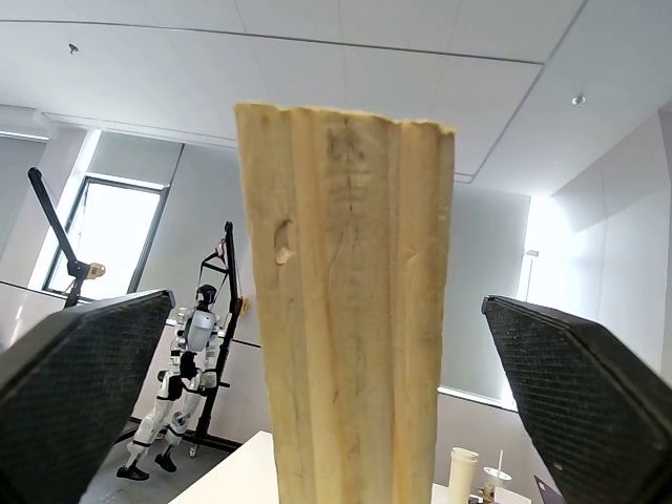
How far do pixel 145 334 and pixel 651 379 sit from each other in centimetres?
10.7

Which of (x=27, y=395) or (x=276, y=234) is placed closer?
(x=27, y=395)

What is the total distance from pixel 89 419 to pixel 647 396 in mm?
97

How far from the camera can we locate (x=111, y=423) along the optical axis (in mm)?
69

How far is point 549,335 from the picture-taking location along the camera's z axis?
0.228 feet

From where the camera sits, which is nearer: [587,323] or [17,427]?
[17,427]

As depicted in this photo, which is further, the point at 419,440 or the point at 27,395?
the point at 419,440

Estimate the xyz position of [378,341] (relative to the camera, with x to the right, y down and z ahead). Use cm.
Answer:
(1.1, 1.8, 8.4)

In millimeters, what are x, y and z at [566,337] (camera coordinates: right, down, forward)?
(46, 13, 64)

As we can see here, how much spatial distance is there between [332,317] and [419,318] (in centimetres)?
2.2

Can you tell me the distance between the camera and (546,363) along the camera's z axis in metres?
0.071

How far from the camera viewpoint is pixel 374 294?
0.269 feet

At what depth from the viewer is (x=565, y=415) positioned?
0.064 metres

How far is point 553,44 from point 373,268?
177.7cm

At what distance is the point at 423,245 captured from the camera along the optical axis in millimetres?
79

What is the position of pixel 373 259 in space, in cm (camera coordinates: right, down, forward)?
(1.0, -0.4, 8.1)

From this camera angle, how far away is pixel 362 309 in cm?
8.3

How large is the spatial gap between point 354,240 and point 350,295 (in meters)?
0.014

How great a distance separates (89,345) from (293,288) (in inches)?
1.69

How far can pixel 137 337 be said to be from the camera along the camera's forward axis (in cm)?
8.0

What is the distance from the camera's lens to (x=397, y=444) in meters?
0.086
